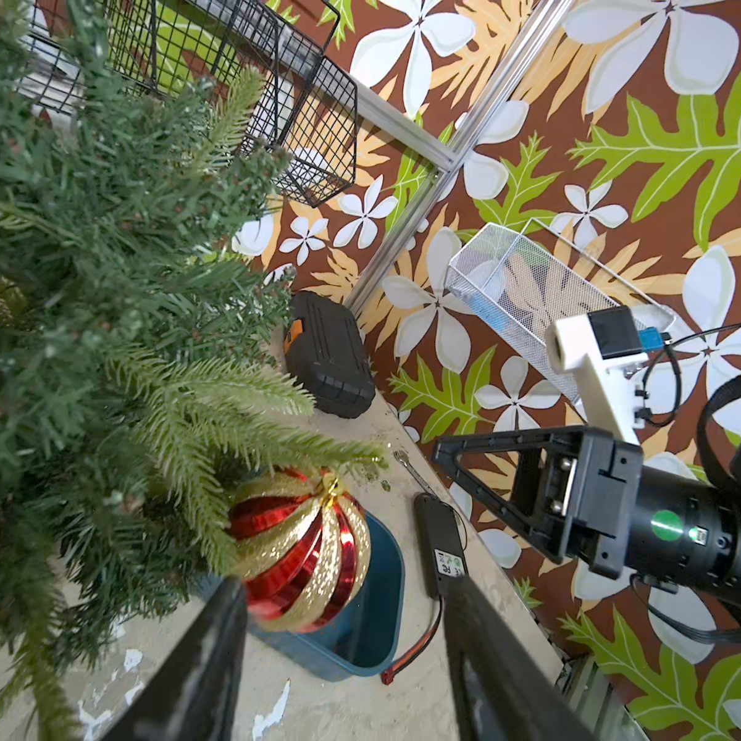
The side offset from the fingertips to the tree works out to 9.2cm left.
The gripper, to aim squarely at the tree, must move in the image up.
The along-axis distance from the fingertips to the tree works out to 3.8cm.
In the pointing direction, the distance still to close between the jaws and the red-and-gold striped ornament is 7.2cm.
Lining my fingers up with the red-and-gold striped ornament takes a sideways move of 2.2cm left.
